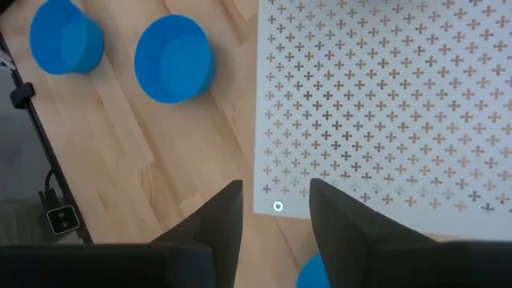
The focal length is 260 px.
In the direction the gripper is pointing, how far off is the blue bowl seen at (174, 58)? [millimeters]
~317 millimeters
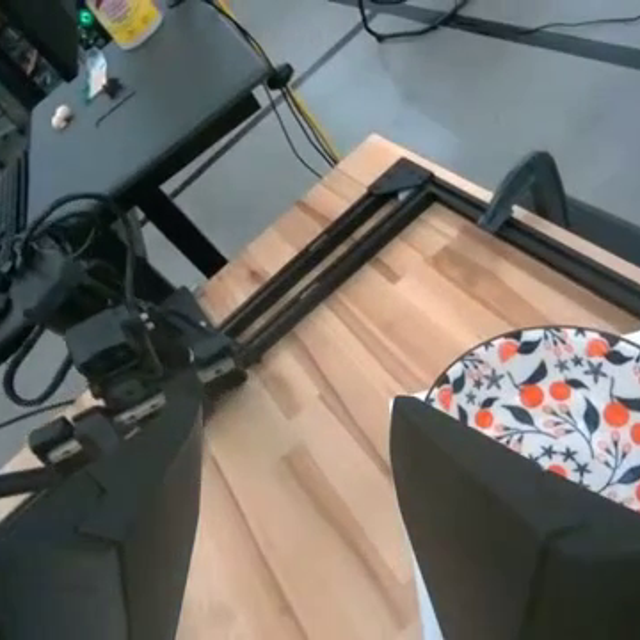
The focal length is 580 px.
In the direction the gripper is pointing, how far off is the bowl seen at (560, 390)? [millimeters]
~175 millimeters
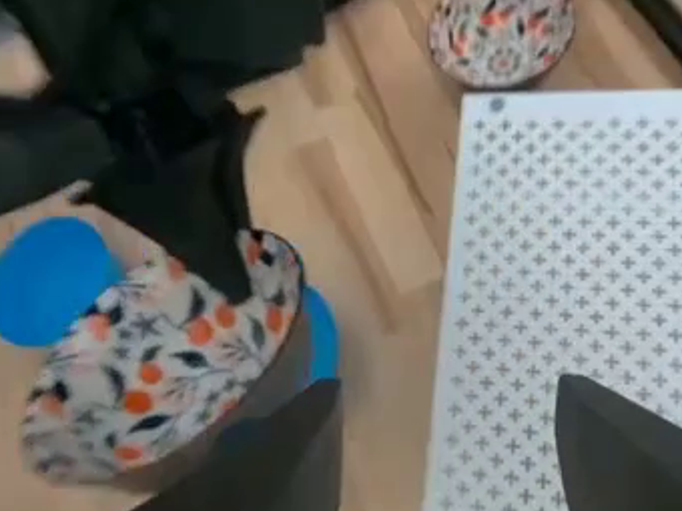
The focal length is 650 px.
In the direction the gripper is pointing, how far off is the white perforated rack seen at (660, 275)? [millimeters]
~234 millimeters
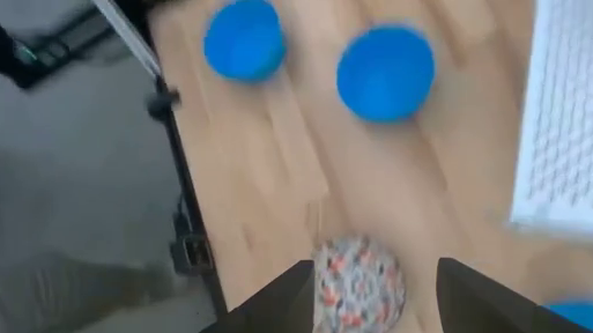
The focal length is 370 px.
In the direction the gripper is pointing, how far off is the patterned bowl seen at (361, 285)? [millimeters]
~254 millimeters
